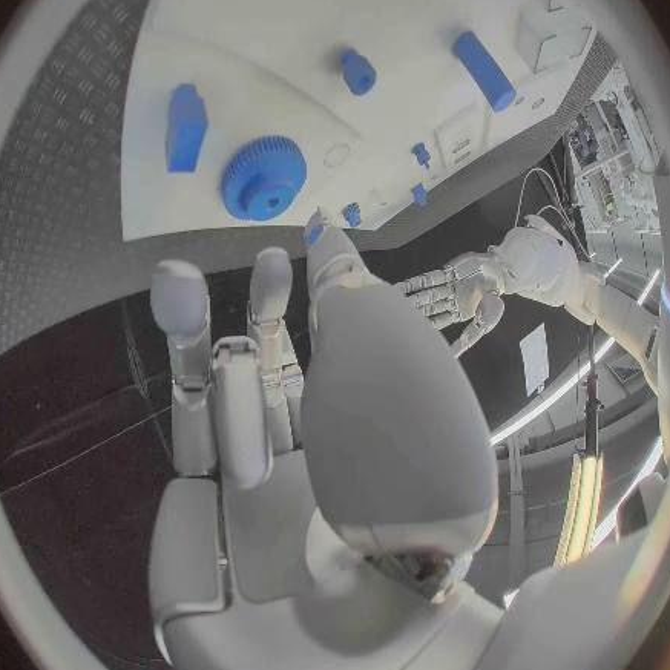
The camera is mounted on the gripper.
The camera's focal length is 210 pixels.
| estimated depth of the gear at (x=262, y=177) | 10.3 cm |
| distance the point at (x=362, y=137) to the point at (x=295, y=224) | 11.5 cm |
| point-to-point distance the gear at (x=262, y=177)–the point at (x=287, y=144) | 2.3 cm |
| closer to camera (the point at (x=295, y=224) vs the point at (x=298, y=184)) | The point at (x=298, y=184) |
